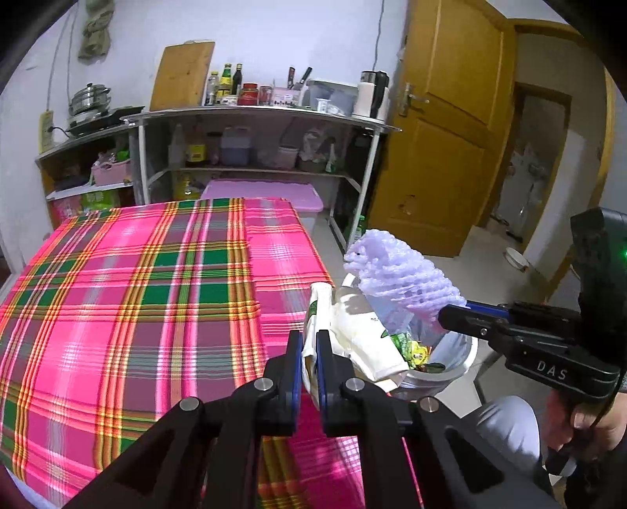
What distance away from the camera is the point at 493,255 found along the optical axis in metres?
1.797

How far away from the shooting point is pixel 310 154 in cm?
115.2

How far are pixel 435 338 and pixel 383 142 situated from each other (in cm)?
103.4

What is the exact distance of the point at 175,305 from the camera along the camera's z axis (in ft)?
0.805

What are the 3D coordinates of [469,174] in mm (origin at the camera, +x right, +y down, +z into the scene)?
(969, -611, 1155)

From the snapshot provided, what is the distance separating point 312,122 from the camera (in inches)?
40.08

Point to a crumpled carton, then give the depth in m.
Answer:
(353, 333), 0.126 m

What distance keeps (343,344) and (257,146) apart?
4.221 ft

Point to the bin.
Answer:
[451, 364]

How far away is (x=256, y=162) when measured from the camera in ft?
3.777

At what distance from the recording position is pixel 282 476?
0.129 m

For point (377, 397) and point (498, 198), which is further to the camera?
point (498, 198)

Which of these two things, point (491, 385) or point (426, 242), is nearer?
point (491, 385)

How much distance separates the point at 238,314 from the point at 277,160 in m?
1.098

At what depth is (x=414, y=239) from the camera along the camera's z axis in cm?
139.1

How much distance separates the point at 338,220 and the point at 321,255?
301 mm

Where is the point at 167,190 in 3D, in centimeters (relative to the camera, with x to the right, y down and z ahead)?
(-80.1, -46.3, 111.2)

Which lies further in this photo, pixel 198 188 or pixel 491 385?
pixel 198 188

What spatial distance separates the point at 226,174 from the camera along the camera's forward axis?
3.872ft
